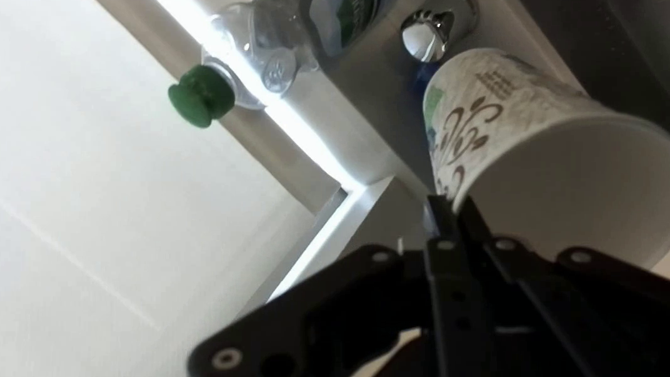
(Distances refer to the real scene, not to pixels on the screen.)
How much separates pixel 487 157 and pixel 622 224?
7.5cm

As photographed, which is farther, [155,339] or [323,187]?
[323,187]

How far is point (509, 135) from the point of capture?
0.475ft

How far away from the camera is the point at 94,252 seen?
0.364m

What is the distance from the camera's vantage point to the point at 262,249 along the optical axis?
418mm

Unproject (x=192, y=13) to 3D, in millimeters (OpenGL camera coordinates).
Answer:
(-122, 151, -401)

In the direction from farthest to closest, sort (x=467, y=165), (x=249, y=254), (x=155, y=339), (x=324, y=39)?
(x=249, y=254), (x=155, y=339), (x=324, y=39), (x=467, y=165)

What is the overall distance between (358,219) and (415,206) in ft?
0.189

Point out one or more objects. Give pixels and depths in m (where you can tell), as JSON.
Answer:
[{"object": "patterned paper cup", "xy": [541, 138]}, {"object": "green-capped bottle", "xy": [311, 24], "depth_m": 0.281}]

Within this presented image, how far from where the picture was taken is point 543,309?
0.298ft

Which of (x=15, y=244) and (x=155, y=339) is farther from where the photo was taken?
(x=155, y=339)

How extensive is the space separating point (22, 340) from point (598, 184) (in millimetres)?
380

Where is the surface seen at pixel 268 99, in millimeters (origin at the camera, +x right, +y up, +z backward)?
(-40, 54, -279)

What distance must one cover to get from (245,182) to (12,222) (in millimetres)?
168

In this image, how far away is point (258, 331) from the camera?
0.094 meters

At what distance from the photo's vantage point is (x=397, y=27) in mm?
410

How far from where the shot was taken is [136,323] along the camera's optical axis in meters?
0.373

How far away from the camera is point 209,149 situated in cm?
40.1
